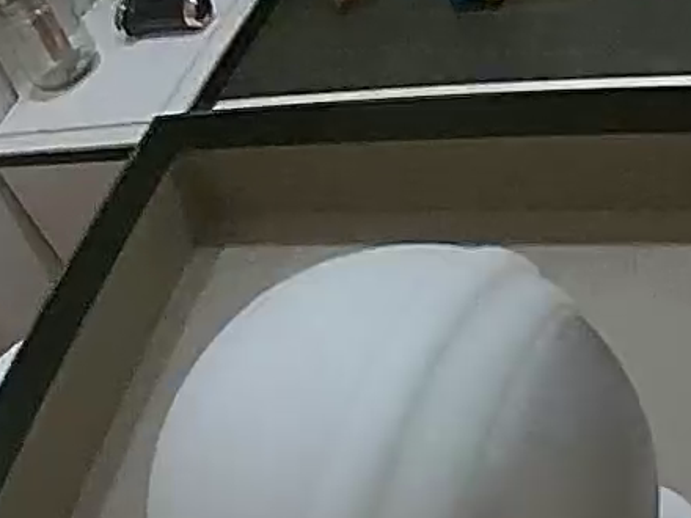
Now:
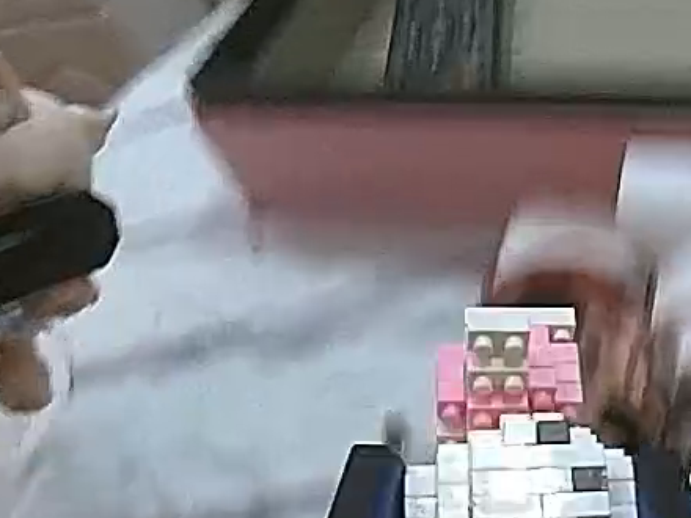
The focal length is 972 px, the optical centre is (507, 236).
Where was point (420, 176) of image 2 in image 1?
out of view
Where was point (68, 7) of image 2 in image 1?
out of view
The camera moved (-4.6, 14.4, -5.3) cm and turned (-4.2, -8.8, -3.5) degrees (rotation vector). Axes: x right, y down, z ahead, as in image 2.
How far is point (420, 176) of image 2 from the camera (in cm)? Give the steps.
In image 1: out of view, so can't triangulate
Estimated depth ≈ 29.4 cm
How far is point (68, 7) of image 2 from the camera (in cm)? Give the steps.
In image 1: out of view, so can't triangulate
Estimated depth ≈ 107.7 cm
